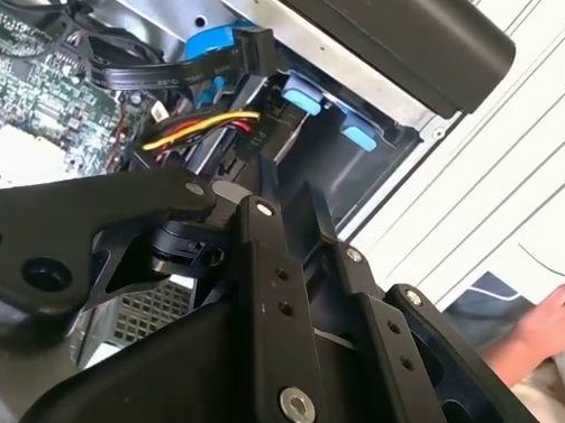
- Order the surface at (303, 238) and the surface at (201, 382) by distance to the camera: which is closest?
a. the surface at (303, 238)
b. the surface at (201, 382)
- b. the surface at (201, 382)
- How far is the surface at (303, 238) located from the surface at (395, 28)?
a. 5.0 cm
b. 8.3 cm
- b. 8.3 cm
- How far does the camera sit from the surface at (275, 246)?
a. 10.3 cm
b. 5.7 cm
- a. 10.3 cm
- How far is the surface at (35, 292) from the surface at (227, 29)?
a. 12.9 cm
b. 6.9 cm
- a. 12.9 cm
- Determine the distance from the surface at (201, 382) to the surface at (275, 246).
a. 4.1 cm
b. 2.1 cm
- a. 4.1 cm
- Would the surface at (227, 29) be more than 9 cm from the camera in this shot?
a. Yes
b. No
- a. Yes
